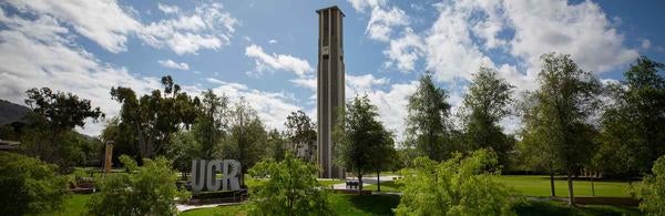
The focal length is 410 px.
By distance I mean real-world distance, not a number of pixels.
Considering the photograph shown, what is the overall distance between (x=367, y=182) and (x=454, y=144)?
1876 centimetres

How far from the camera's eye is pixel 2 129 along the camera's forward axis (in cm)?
6612

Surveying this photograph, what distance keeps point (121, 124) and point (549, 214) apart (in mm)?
58358

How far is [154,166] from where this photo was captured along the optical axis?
14.1m

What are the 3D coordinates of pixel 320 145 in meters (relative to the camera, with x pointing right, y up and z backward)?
(-1.65, -5.34, -57.91)

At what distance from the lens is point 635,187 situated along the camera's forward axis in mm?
17516

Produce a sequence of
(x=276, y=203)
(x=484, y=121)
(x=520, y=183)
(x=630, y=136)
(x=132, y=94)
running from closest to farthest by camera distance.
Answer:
(x=276, y=203) < (x=630, y=136) < (x=484, y=121) < (x=520, y=183) < (x=132, y=94)

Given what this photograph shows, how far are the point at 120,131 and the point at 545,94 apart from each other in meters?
61.7

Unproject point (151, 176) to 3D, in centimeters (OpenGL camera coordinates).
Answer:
(-615, -233, -1387)

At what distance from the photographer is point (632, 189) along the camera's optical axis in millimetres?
18109

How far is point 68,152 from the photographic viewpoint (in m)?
48.2

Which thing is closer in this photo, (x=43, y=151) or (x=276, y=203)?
(x=276, y=203)

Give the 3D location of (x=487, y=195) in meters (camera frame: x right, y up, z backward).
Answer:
(4.80, -2.72, -12.70)

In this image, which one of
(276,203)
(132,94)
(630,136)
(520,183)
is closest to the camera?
(276,203)

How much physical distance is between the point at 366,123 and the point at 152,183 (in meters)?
22.4

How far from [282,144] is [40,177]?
53.5 meters

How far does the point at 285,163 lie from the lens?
12672mm

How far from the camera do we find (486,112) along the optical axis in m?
31.0

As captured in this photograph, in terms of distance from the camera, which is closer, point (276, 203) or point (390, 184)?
point (276, 203)

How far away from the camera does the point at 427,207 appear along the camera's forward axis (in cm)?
1246

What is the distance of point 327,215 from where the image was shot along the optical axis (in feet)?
40.5

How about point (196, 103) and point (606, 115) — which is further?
point (196, 103)

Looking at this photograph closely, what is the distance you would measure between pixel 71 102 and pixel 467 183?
65.6 meters
